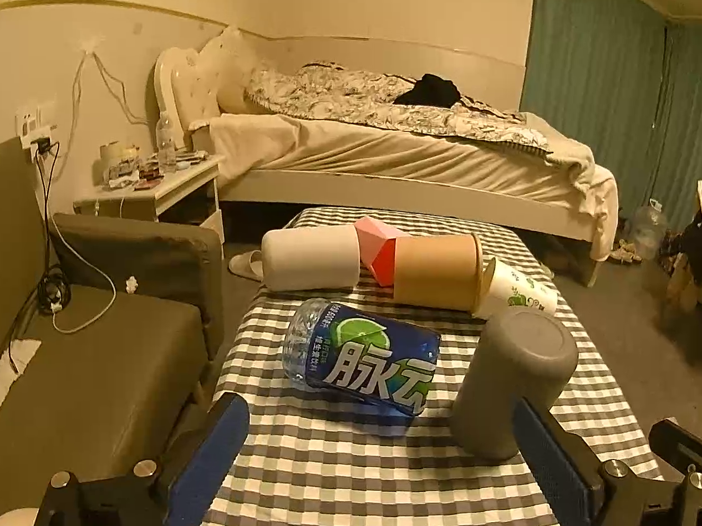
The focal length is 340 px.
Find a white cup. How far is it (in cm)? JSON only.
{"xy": [312, 259], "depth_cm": 35.0}
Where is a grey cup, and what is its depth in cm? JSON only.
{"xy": [514, 381], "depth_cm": 18.9}
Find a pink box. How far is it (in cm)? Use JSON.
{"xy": [379, 250], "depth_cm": 38.2}
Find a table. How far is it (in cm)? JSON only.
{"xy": [370, 522], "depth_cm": 18.6}
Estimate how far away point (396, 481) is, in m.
0.214
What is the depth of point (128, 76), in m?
0.816
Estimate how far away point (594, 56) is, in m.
2.007
